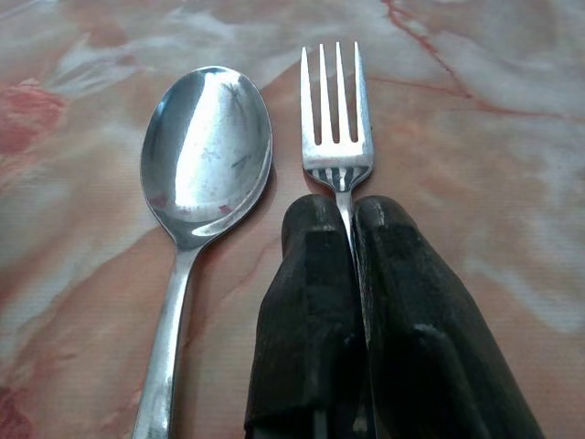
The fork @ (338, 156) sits 13.1 cm from the camera.
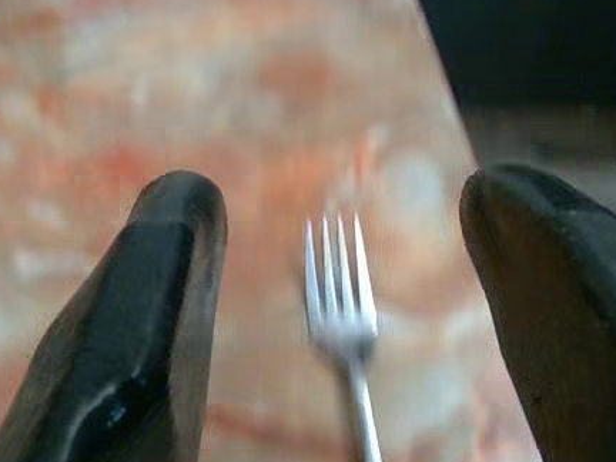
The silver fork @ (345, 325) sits 20.6 cm from the camera.
